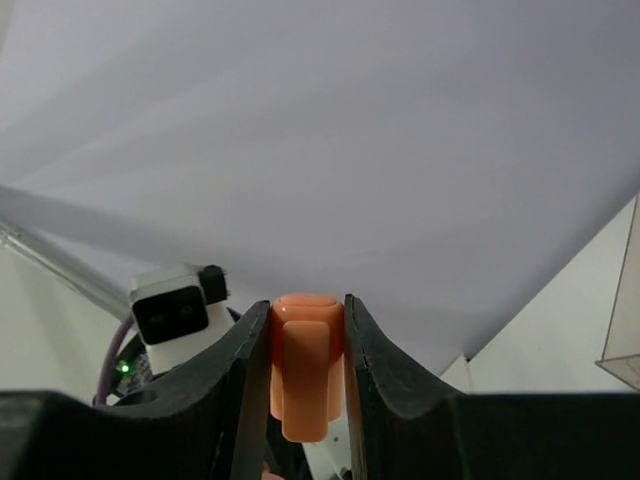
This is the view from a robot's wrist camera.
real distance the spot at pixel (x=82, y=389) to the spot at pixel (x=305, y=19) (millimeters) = 842
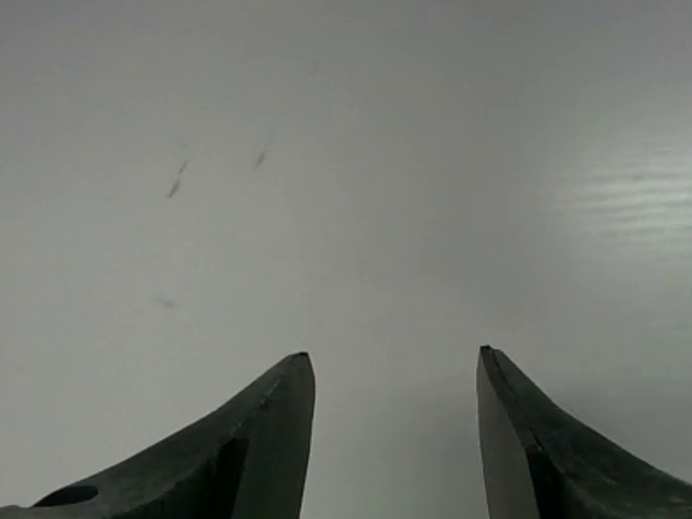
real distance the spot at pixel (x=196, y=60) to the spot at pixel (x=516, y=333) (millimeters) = 185
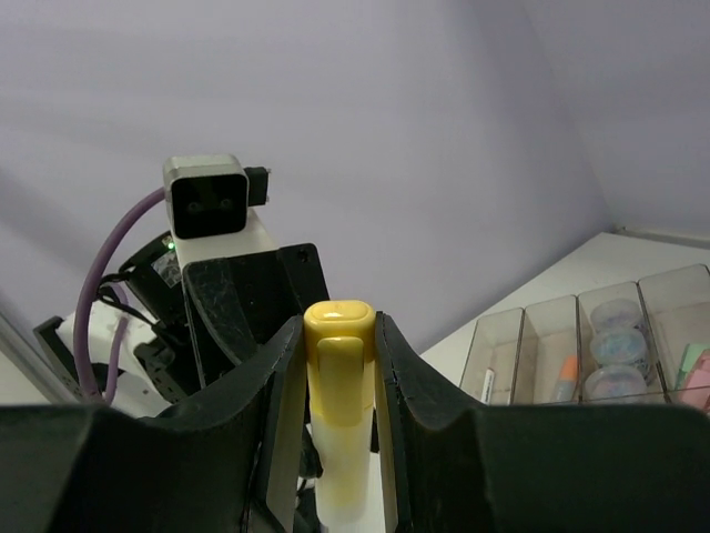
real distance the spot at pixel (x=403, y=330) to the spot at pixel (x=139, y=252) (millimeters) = 619
